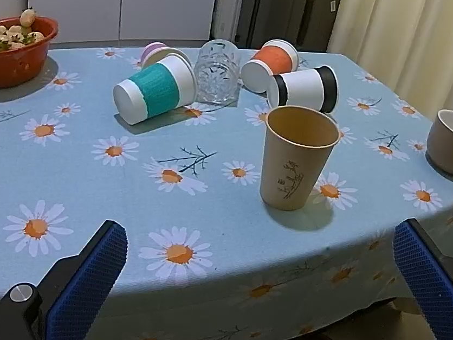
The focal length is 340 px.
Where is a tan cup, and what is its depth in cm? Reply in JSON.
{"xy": [295, 178], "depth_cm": 30.4}
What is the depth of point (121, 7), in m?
1.533
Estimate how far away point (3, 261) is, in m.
0.199
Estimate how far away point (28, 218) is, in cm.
24.4
